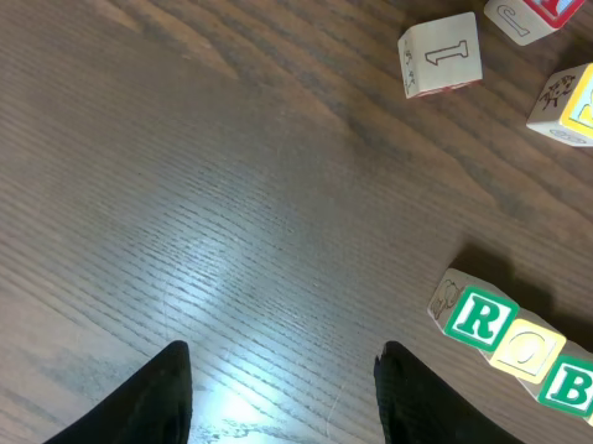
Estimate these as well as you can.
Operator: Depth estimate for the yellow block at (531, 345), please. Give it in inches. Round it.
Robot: 8 in
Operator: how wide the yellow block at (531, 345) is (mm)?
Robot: 29 mm
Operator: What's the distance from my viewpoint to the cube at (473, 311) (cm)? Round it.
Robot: 20 cm
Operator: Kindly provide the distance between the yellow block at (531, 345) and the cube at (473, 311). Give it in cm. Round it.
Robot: 4 cm
